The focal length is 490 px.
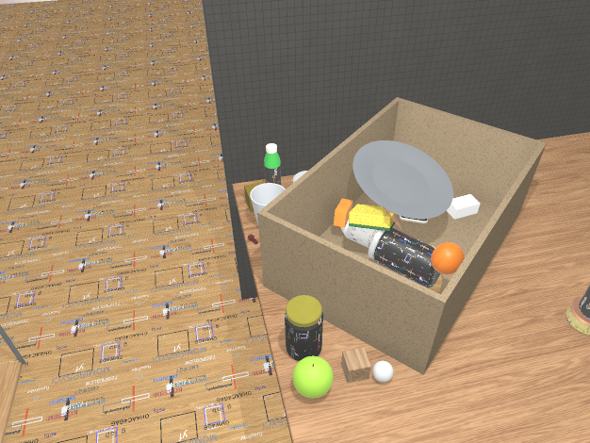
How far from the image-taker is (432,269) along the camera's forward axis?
3.322 ft

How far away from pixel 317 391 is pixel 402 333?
0.193m

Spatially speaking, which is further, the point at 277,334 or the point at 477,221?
the point at 477,221

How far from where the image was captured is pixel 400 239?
105.7 cm

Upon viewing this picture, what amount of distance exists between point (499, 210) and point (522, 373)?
32.4cm

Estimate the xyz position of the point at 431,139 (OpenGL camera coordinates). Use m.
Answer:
(0.372, 0.222, -1.343)

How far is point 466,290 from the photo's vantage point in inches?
38.96

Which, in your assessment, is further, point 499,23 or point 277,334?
point 499,23

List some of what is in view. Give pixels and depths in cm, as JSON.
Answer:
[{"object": "jar", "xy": [303, 327], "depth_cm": 90.8}, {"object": "plate", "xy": [402, 179], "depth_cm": 117.3}]

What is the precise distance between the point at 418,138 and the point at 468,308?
1.685ft

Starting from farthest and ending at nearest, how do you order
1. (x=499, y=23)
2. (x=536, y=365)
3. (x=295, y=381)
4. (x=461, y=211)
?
(x=499, y=23)
(x=461, y=211)
(x=536, y=365)
(x=295, y=381)

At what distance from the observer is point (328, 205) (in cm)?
122.3

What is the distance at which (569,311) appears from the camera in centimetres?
103.4

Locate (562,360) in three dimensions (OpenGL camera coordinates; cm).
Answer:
(53.7, -27.9, -97.2)

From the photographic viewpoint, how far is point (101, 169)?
2.654 meters

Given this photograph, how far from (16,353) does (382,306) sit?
1.409 m

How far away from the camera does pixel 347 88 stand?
146.5 centimetres

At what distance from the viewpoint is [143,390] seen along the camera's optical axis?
167.2 cm
